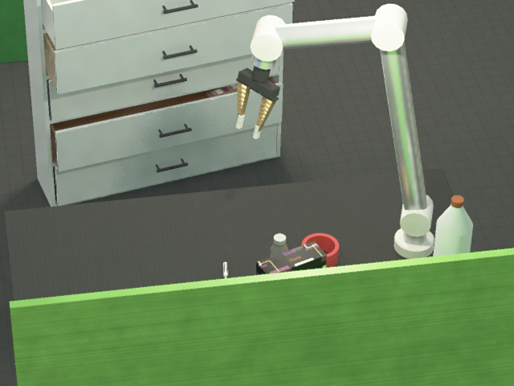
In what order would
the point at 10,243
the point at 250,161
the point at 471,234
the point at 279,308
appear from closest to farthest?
the point at 279,308, the point at 471,234, the point at 10,243, the point at 250,161

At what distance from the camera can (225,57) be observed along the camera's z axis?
5443 millimetres

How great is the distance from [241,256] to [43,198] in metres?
1.371

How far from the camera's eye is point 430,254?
4544mm

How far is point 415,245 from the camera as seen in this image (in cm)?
452.4

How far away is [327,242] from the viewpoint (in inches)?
178.58

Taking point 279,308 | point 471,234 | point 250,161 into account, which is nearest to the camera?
point 279,308

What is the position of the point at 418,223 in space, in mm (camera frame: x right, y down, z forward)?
(407, 78, 4466)

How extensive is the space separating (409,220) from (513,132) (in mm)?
1682

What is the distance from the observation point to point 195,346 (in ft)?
12.395

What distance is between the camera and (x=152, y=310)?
12.107ft

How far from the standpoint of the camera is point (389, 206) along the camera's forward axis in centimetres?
470.1

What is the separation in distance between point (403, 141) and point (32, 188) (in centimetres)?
181.0

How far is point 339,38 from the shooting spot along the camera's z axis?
4.186 meters

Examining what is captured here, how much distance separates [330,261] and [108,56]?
1169mm

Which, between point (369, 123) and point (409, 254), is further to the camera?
point (369, 123)

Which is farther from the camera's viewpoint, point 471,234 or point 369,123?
point 369,123

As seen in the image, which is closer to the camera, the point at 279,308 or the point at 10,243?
the point at 279,308

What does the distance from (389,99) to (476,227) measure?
1.470m

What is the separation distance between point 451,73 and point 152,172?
123.6 cm

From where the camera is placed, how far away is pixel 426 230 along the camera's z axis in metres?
4.474

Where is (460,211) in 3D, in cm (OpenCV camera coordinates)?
(48.9, 4.5, 424.1)

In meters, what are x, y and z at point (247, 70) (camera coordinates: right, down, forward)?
(-0.023, -0.303, 4.364)
